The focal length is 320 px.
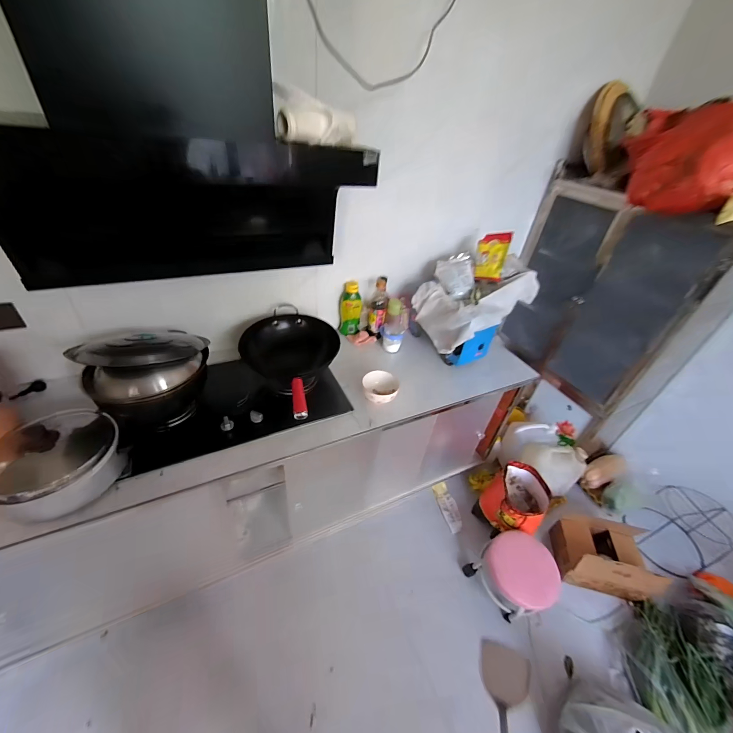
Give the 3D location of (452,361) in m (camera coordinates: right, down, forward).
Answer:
(0.352, -0.022, 1.319)

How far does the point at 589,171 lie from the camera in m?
1.38

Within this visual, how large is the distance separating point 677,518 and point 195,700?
2113 mm

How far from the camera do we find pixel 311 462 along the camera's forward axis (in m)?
1.69

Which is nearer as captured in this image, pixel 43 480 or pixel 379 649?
pixel 43 480

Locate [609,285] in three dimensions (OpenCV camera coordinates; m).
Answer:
(1.038, -0.344, 1.378)

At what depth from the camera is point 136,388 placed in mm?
874

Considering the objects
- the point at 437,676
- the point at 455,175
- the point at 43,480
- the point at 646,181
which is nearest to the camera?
the point at 43,480

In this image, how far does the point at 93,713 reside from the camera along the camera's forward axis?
3.282 ft

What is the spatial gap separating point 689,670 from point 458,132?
7.530ft

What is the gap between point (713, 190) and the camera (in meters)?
1.02

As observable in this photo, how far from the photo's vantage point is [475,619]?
4.493ft

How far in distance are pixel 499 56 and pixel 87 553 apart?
7.757ft

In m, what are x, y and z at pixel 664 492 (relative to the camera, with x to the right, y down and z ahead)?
(1.380, 0.584, 1.494)

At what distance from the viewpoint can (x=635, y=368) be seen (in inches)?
53.65

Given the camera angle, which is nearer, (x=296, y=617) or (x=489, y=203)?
(x=296, y=617)

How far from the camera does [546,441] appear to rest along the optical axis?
158.1 centimetres

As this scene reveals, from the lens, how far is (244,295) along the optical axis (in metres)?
1.34

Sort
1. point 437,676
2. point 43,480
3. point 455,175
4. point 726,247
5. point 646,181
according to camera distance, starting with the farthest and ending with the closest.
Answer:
point 455,175, point 437,676, point 646,181, point 726,247, point 43,480

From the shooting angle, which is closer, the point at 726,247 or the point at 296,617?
the point at 726,247

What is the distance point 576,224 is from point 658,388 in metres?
0.99

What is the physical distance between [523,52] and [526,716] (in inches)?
96.61

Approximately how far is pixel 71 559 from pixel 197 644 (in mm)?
543
